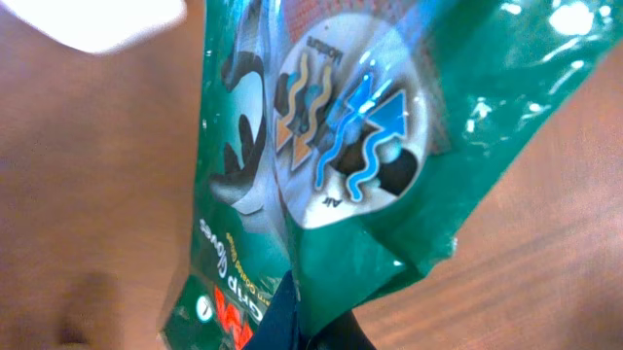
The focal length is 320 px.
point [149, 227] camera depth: 9.1 inches
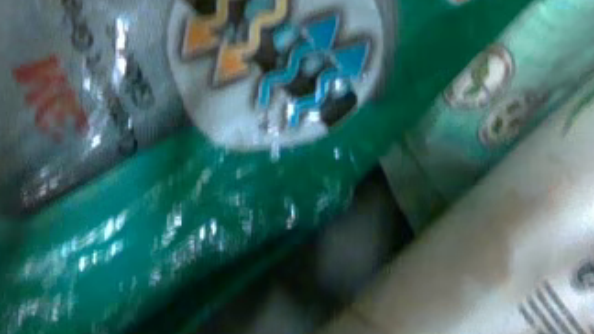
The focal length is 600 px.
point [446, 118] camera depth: 4.1 inches
